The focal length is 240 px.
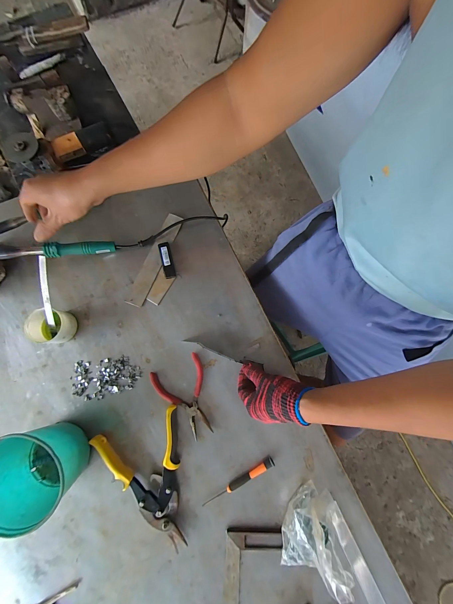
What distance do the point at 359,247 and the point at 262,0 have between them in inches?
58.74

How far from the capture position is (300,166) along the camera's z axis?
1385mm

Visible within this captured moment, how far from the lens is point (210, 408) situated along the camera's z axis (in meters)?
0.459

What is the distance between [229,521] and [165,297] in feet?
1.407

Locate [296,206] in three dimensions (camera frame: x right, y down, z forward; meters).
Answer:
(0.404, -0.554, 1.379)

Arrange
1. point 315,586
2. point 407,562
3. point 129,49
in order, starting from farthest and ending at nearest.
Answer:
point 129,49 > point 407,562 > point 315,586

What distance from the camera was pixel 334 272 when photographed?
44.7 centimetres

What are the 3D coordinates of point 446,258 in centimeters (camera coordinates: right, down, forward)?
(23.7, -4.6, 25.6)

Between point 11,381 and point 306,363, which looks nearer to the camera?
point 11,381

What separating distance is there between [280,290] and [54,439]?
49.5 centimetres

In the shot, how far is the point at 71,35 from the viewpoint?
788 mm

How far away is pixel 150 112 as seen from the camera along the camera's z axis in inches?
60.96

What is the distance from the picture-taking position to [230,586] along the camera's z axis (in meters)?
0.404

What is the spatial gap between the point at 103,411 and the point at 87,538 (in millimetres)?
209

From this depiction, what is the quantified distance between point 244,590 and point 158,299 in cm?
53.3

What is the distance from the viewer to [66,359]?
1.550 feet

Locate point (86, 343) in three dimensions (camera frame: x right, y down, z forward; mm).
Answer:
(-282, 83, 480)

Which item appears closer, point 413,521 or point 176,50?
point 413,521

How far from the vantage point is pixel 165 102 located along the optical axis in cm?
153.5

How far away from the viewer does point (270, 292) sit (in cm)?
55.3

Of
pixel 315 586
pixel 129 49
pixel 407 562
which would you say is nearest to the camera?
pixel 315 586

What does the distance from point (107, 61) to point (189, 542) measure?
241.9cm

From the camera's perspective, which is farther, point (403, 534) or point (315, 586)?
point (403, 534)
